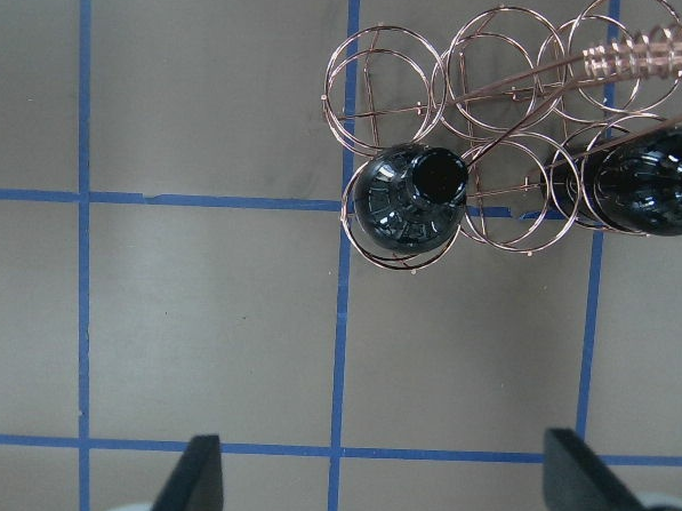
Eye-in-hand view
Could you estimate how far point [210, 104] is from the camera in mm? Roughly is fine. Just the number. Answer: 480
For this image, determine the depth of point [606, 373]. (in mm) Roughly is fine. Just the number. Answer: 509
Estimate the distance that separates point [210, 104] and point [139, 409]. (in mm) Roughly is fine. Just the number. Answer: 297
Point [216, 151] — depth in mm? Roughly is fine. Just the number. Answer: 485
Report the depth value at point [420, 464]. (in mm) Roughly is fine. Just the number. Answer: 519
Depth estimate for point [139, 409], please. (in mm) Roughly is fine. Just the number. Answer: 512
